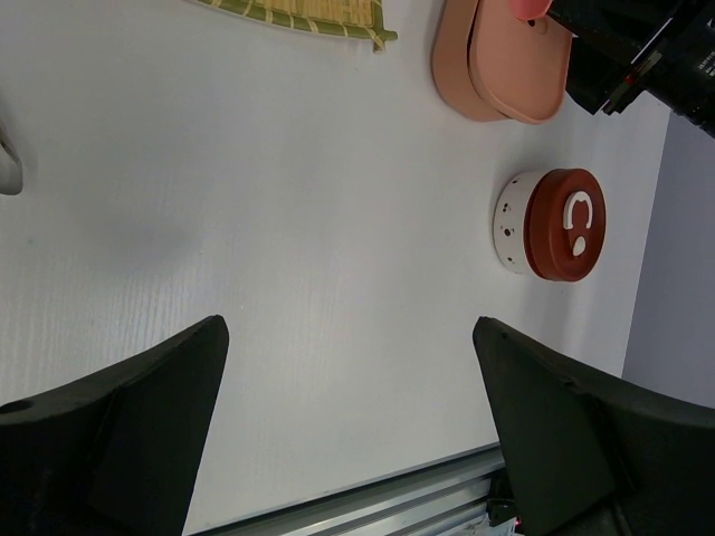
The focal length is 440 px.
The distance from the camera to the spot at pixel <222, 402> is three hundred four millimetres.
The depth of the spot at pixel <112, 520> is eighty millimetres.
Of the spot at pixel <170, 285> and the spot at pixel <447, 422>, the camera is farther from the spot at pixel <447, 422>.
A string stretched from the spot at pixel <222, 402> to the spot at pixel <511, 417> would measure two hundred thirty-seven millimetres.
